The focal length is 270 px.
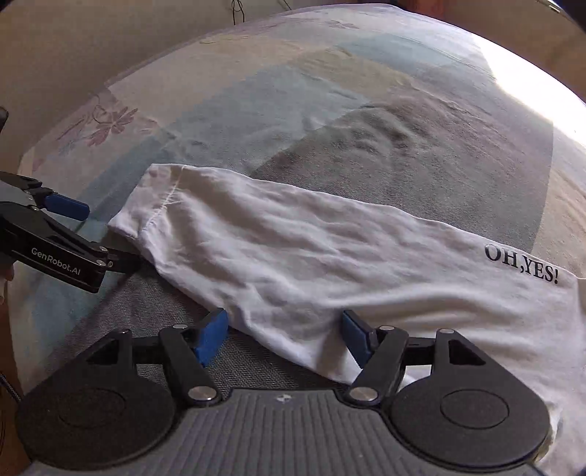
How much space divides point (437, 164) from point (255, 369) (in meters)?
0.237

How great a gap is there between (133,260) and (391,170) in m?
0.231

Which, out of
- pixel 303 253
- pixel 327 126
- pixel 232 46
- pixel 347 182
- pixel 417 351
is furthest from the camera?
pixel 232 46

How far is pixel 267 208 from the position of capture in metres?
0.213

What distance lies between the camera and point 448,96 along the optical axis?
0.954 feet

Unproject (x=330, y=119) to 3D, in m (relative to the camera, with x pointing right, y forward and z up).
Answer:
(0.051, 0.271, 0.144)

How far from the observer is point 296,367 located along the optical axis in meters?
0.151

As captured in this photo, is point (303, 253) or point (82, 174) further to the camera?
point (82, 174)

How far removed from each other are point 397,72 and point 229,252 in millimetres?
381

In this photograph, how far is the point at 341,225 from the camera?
196 mm

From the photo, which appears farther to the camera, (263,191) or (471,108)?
(471,108)

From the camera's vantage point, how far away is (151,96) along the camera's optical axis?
38.7 centimetres

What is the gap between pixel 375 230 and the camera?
0.190 metres

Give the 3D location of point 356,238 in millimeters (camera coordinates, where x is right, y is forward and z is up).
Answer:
(52, 189, 9)

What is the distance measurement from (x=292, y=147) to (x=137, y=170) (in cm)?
17.5

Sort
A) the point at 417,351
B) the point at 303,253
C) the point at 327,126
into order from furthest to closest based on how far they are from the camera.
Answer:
the point at 327,126
the point at 303,253
the point at 417,351

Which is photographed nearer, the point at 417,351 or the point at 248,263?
the point at 417,351

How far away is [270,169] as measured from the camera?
23.8 cm

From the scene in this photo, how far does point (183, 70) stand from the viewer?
43.3cm

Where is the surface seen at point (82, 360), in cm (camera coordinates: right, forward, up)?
(-5.9, 6.0, -3.2)

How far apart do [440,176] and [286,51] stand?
386mm

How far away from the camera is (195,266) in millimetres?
195

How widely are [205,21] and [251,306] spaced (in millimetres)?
1479
